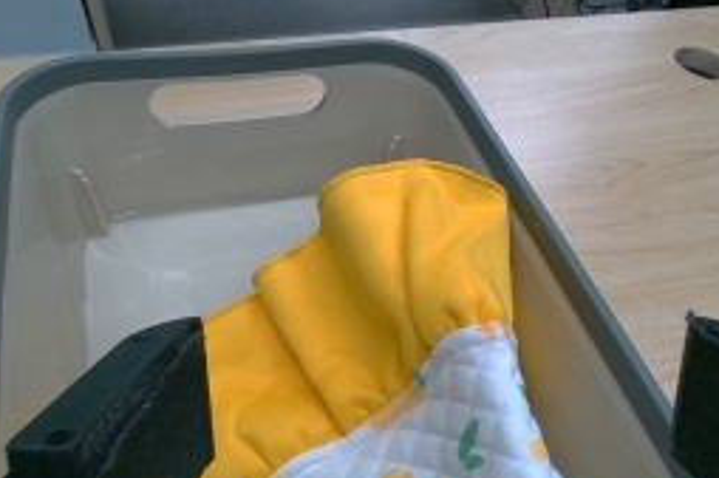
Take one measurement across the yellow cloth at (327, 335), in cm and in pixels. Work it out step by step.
Real size ≈ 7.2 cm
Edge pixels: (269, 263), (384, 407)
Size in the image = sqrt((384 - 269)^2 + (407 - 263)^2) = 184 px
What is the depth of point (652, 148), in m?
0.417
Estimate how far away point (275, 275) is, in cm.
23.9
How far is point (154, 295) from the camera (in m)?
0.296
